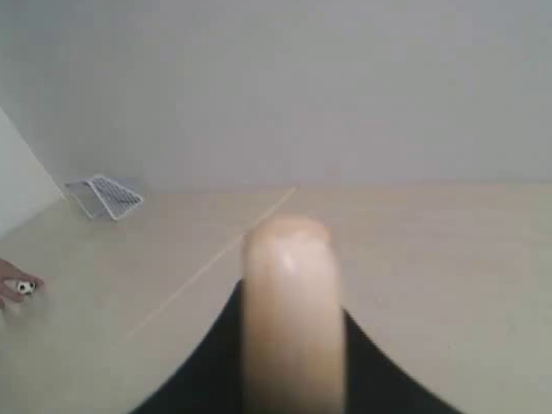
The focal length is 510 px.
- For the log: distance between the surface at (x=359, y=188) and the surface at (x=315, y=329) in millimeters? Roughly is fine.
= 653
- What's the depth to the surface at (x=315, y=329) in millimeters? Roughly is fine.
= 92
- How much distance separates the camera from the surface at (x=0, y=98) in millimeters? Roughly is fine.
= 1640
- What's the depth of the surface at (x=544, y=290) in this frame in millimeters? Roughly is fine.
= 418
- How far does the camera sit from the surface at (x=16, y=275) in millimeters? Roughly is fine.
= 1081
